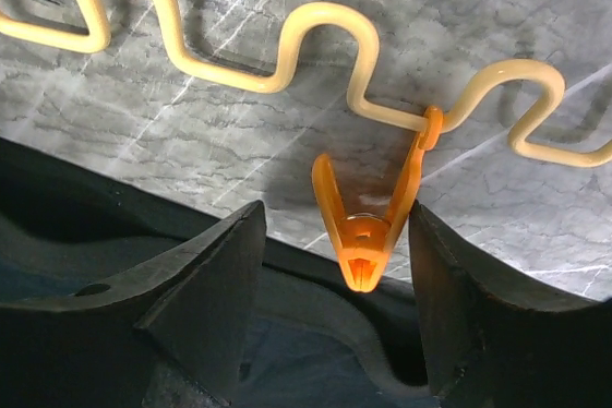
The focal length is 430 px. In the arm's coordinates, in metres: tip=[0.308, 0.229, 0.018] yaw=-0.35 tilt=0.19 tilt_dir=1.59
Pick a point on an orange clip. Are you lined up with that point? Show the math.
Orange clip: at (364, 238)
Going straight down, the gripper lands at: (334, 213)
Gap right in the image ~ 0.011 m
Gap up in the image ~ -0.003 m
Image right, in the arm's axes = (cos(yaw), sin(yaw)) = (cos(-0.35), sin(-0.35)) = (0.939, -0.343)
Image up, in the arm's axes = (-sin(yaw), cos(yaw)) = (0.343, 0.939)
Move = gap right * image right + gap up * image up = 0.011 * (0.939, -0.343) + (-0.003) * (0.343, 0.939) = (0.009, -0.007) m
New position = tip + move = (0.308, 0.229) + (0.009, -0.007) = (0.317, 0.222) m
Length of the move = sqrt(0.009**2 + (-0.007)**2) = 0.011 m
Lined up (within 0.02 m)? 0.011 < 0.02, so yes
